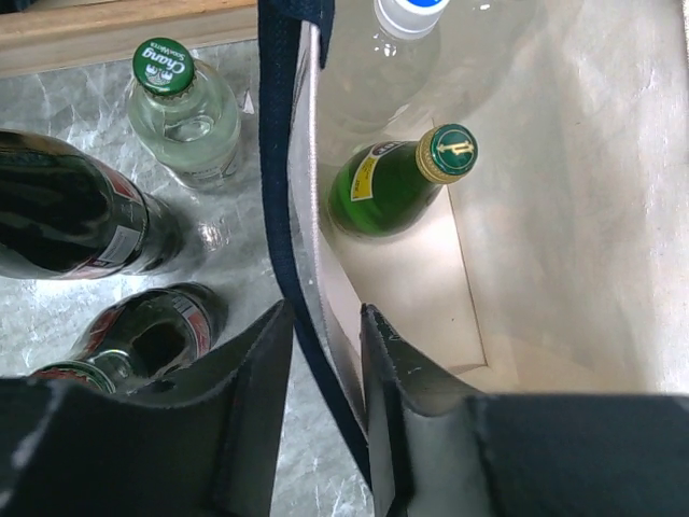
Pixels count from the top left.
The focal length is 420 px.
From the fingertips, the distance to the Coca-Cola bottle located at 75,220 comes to 10.8 cm.
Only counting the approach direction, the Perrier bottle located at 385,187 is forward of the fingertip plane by 11.2 cm.
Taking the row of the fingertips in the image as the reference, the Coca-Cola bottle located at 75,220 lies above it.
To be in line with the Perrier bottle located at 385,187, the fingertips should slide 3.0 cm right.
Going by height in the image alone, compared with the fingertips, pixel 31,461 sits lower.
